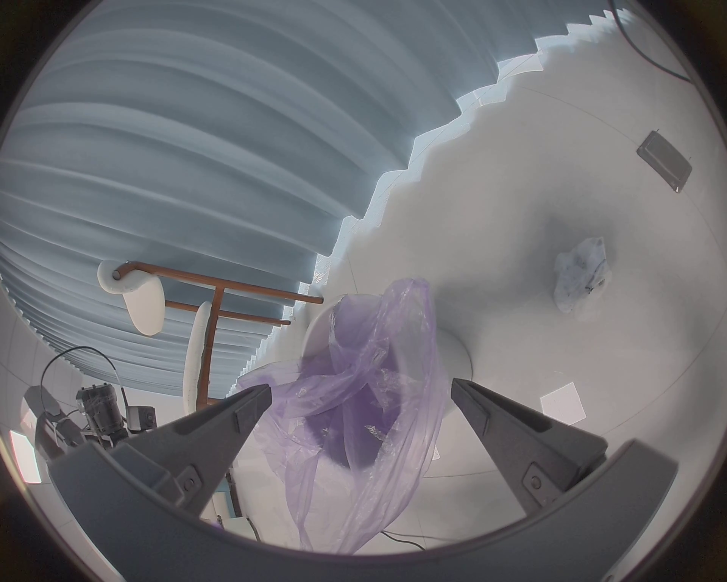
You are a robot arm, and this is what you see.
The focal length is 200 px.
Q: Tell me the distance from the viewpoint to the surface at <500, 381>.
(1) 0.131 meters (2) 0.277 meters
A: 2
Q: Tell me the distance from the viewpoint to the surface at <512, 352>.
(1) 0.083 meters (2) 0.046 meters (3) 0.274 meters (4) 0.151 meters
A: 3
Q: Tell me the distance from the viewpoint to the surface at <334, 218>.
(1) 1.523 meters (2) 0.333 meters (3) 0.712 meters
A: 3
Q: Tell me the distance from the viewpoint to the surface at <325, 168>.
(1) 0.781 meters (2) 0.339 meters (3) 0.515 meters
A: 3
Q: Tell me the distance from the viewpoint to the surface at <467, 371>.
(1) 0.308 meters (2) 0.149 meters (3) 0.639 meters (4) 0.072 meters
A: 1
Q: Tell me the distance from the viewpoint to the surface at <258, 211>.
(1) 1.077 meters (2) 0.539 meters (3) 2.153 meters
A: 2
